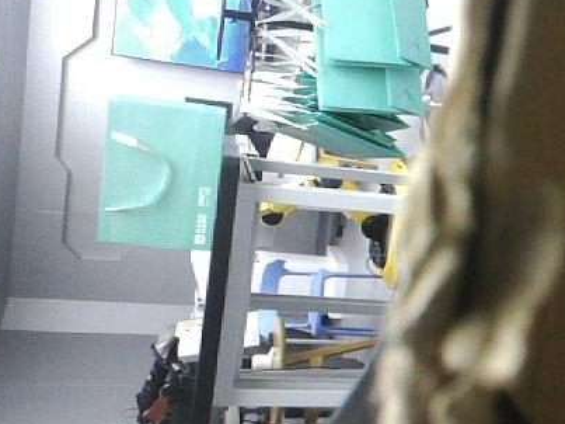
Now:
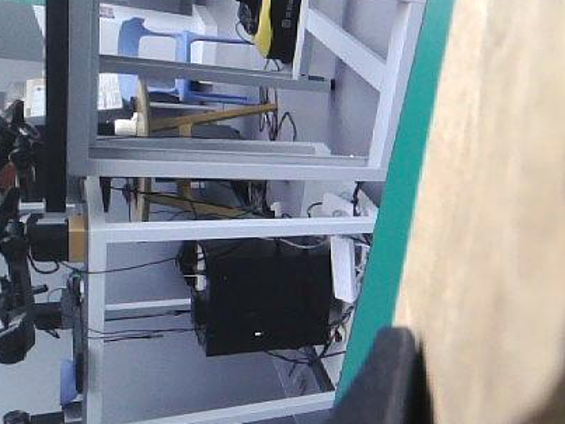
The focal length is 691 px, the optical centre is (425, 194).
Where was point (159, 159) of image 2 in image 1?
[291, 388]
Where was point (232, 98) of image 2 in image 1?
[358, 331]
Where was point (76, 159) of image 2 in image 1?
[221, 390]
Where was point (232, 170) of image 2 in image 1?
hidden
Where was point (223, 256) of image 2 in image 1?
out of view
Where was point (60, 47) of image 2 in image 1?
[219, 285]
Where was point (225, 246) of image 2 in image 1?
out of view
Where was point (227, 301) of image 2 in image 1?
out of view
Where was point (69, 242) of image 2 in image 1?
out of view
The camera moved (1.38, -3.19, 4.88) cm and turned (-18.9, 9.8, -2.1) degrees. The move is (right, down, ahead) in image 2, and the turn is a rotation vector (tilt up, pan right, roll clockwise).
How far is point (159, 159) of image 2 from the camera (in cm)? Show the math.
Match in image 1: (291, 388)
Lens distortion: small
With the camera's turn undone = (291, 388) rotated by (18.9, -9.8, 2.1) degrees = (166, 151)
Disparity in y = 151 − 159 = -8 px, too small to triangulate
Depth ≈ 222.9 cm
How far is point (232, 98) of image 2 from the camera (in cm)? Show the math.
Match in image 1: (358, 331)
Lens distortion: small
With the camera's turn undone = (358, 331) rotated by (18.9, -9.8, 2.1) degrees = (235, 96)
Disparity in x = 235 − 232 = 3 px, too small to triangulate
Depth ≈ 494.1 cm
